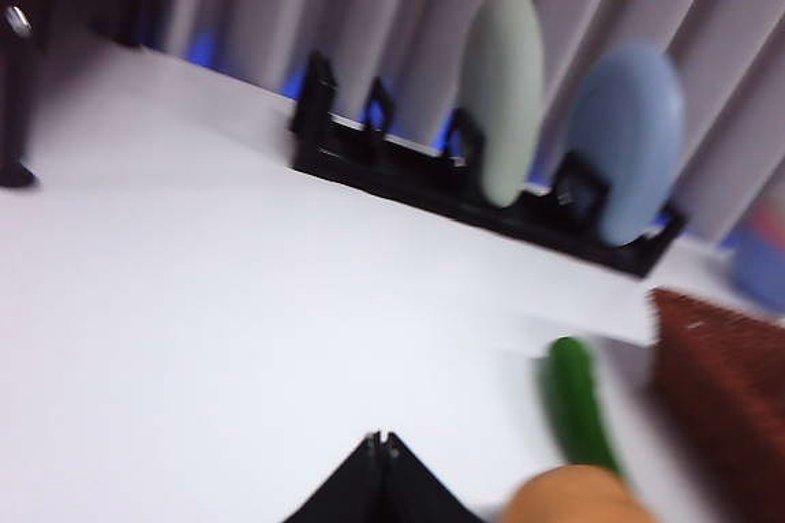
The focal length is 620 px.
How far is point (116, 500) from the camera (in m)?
0.226
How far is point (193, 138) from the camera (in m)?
0.511
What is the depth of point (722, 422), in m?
0.386
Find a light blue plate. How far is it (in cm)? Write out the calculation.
Position in the image: (627, 109)
Edge pixels: (609, 243), (637, 44)
Span in the image = √((637 - 609)² + (243 - 44)²) = 201 px
True span ≈ 18.7 cm
Depth = focal length × true span / span in the image = 620 × 18.7 / 201 = 57.7 cm
